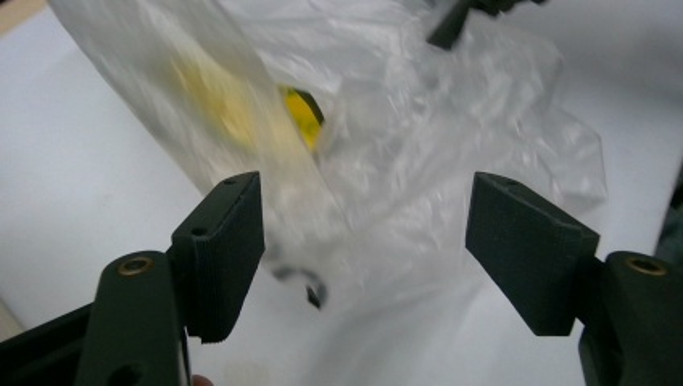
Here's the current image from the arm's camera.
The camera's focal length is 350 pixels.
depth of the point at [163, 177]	22.2 centimetres
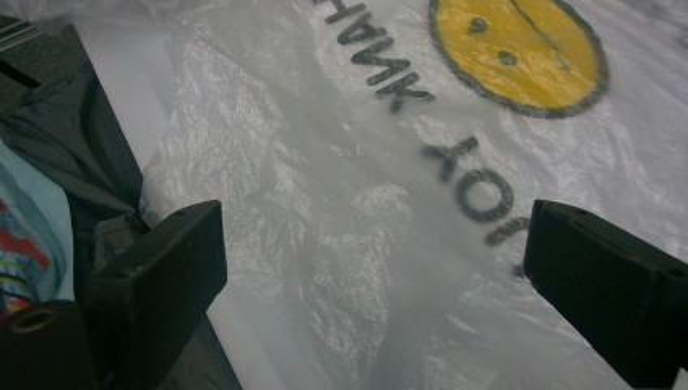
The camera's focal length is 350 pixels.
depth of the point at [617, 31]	19.9 centimetres
